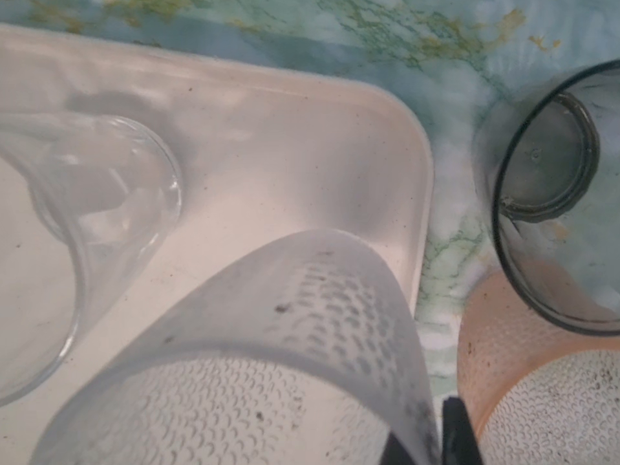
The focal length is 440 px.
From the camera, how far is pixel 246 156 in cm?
19.0

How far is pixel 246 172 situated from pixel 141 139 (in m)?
0.042

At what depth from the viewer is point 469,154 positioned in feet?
0.581

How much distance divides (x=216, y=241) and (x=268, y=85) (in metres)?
0.068

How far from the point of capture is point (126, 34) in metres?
0.185

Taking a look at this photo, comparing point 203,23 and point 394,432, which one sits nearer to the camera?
point 394,432

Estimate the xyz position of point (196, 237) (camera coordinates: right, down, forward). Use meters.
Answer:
(-0.045, 0.001, 0.205)

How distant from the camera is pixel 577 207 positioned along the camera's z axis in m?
0.172

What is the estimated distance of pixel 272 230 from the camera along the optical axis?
7.83 inches

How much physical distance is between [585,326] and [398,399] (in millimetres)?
75

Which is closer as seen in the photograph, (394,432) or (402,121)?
(394,432)

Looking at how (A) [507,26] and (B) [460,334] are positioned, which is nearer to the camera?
(A) [507,26]

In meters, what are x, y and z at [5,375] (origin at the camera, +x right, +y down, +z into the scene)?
(-0.076, 0.033, 0.144)

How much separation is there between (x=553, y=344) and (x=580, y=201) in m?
0.080

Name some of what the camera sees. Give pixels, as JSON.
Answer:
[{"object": "frosted tumbler", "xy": [230, 405]}]

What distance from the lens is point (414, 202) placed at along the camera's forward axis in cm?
18.1

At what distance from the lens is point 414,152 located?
0.568 ft

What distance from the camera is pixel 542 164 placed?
6.75 inches
